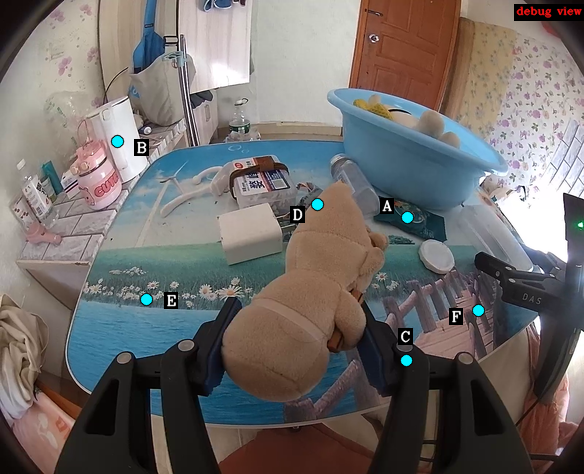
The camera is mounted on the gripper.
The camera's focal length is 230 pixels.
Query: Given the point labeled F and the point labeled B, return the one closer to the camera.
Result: the point labeled F
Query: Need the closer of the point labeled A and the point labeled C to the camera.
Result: the point labeled C
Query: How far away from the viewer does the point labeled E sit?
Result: about 14.4 cm
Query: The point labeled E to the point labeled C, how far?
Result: about 17.5 cm
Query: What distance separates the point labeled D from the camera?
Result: about 11.7 cm
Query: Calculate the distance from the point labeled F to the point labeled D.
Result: about 17.9 cm
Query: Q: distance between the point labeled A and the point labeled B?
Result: about 56.4 cm
